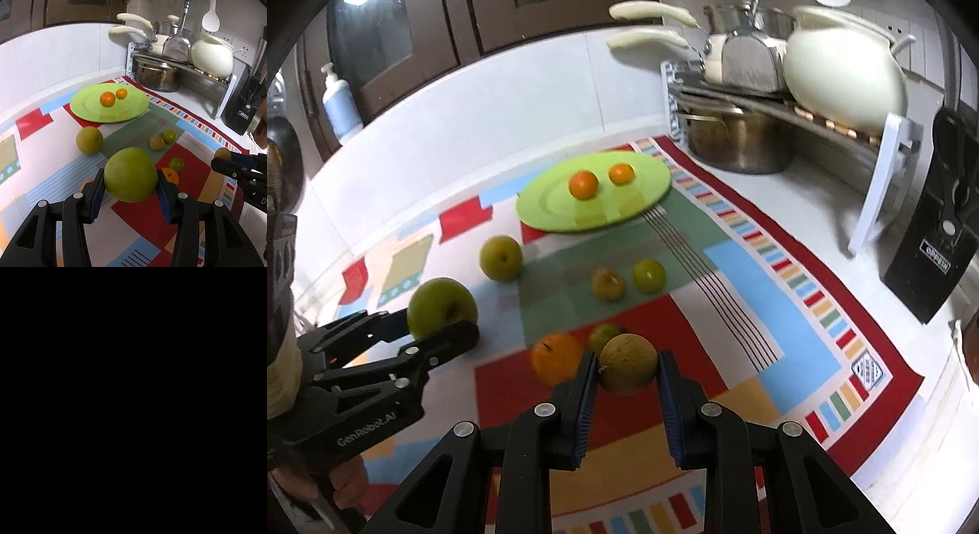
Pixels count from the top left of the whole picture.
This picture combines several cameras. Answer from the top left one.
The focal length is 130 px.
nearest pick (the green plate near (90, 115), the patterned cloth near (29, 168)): The patterned cloth
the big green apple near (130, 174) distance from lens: 0.087 m
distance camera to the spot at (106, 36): 0.343 m
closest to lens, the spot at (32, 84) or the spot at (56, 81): The spot at (32, 84)
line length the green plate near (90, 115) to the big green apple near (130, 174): 0.237 m
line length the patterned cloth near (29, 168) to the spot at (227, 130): 0.544 m
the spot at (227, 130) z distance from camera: 0.336 m
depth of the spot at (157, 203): 0.168 m
